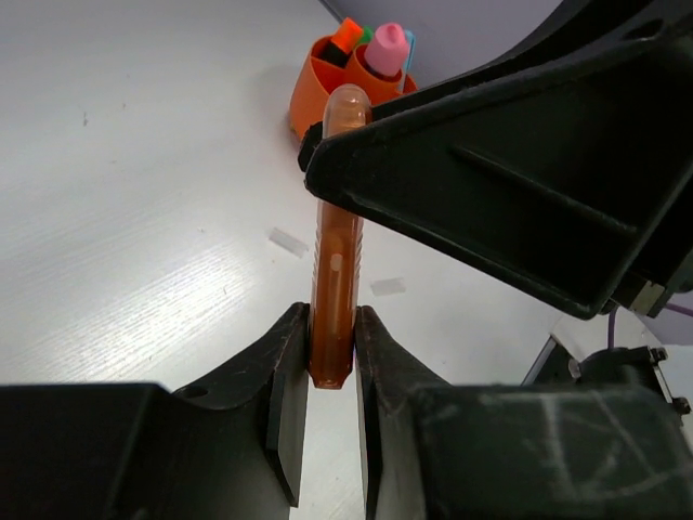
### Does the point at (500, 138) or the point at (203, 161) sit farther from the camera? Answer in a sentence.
Of the point at (500, 138) and the point at (203, 161), the camera is farther from the point at (203, 161).

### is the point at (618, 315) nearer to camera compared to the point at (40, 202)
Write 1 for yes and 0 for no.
0

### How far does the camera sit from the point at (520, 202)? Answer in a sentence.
The z-distance from the camera to the point at (520, 202) is 106 millimetres.

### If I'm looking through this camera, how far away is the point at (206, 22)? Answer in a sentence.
Relative to the camera, the point at (206, 22) sits at a depth of 554 millimetres.

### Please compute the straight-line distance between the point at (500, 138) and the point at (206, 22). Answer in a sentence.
The real-world distance between the point at (500, 138) and the point at (206, 22) is approximately 584 millimetres.

